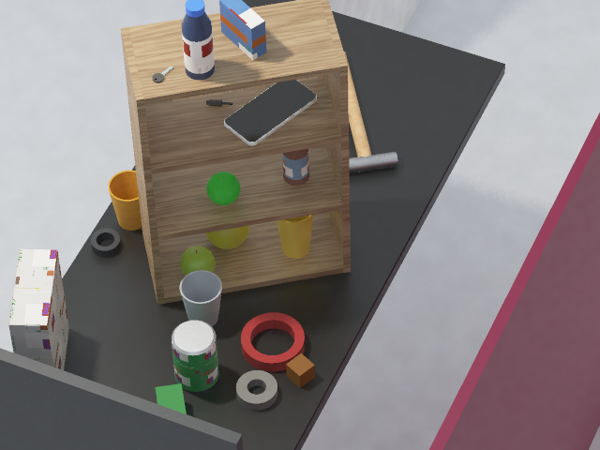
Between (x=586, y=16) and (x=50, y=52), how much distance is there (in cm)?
124.9

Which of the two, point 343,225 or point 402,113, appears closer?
point 343,225

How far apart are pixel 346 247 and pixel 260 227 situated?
187 millimetres

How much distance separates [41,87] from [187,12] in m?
2.022

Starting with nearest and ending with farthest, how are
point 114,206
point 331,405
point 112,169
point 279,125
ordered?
point 279,125 < point 114,206 < point 331,405 < point 112,169

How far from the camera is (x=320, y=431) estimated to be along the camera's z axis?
5.464 meters

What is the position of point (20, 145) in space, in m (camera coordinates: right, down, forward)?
(-0.629, -0.178, 5.986)

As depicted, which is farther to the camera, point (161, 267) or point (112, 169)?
point (112, 169)

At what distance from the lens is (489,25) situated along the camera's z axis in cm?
619.1

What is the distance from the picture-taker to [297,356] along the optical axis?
176.15 inches

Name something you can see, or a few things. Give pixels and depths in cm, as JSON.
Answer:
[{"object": "phone", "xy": [270, 111], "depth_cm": 439.1}, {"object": "ball", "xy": [223, 188], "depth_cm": 445.5}]

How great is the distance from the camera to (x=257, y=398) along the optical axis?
4.439m

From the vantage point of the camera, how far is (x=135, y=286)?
15.166 feet

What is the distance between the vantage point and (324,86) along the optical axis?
4.434 metres

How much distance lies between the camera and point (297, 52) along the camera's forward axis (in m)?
4.252

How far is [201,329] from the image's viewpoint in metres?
4.420

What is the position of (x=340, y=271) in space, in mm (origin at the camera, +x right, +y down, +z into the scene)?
(71, 81, 4627)

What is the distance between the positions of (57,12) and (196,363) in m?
2.021
